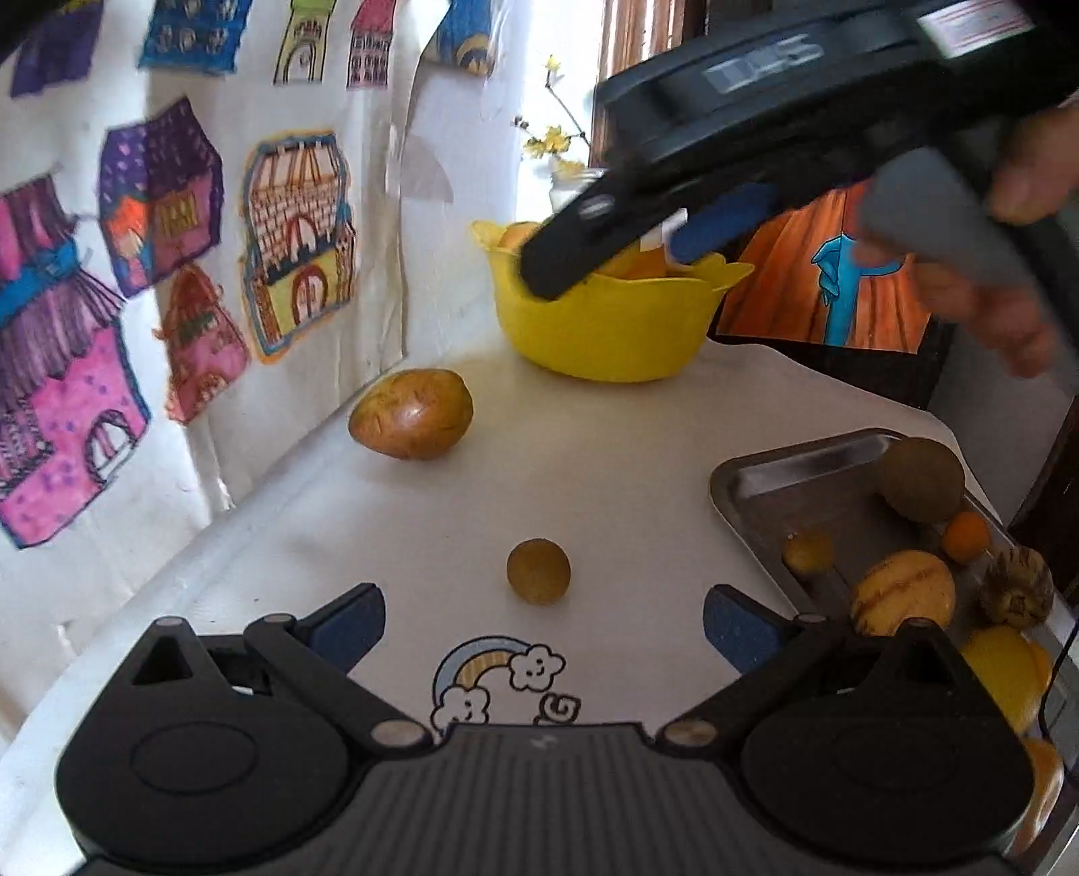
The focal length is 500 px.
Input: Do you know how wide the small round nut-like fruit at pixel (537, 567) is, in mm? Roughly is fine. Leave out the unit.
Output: 27
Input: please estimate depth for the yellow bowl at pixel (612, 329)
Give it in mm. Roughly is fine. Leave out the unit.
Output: 315
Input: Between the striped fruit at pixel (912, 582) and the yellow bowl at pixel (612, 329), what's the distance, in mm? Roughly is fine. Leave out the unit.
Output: 232
